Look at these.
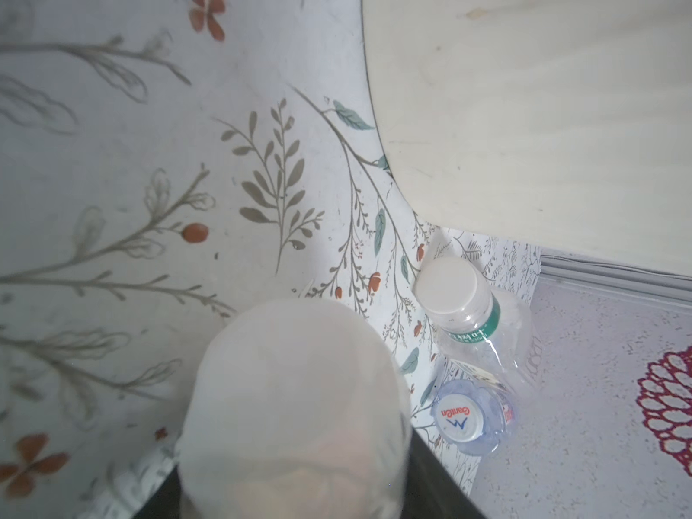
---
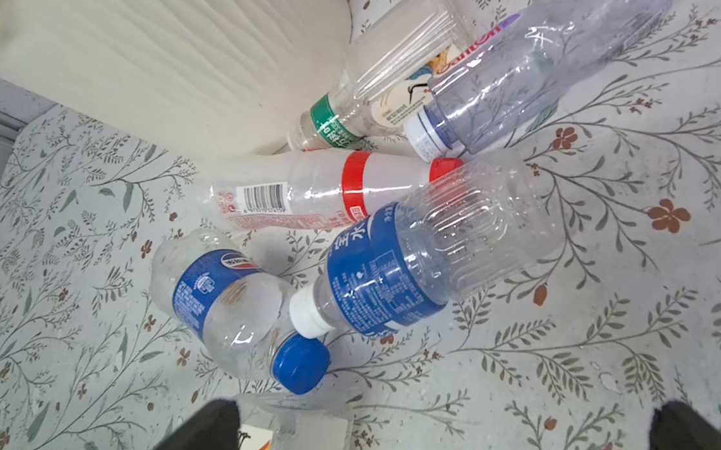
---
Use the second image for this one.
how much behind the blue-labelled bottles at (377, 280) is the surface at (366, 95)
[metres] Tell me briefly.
0.067 metres farther.
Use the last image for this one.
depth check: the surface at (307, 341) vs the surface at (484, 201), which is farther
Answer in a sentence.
The farther one is the surface at (307, 341).
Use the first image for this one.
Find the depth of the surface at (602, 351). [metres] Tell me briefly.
Approximately 0.607 metres.
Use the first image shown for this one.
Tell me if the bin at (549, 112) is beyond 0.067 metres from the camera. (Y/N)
Y.
